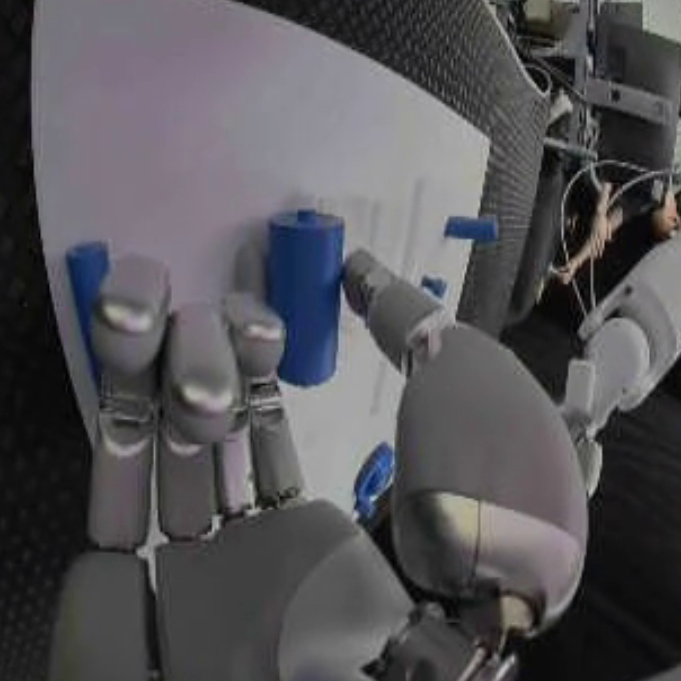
Query: The cylinder seen at x=307, y=296 is how far from the camera? A rough figure will do.
Result: approx. 5 in
Query: The thin blue bar seen at x=89, y=271 is how far from the camera? A rough figure will do.
Result: approx. 3 in
Query: What's the depth to the point at x=483, y=249? A rough figure will do.
Result: approx. 16 in
Query: Does the point at x=420, y=206 fall at a range of less than 17 in from the camera?
Result: yes
Query: distance camera the point at x=382, y=5
A rough figure will do.
Result: approx. 6 in
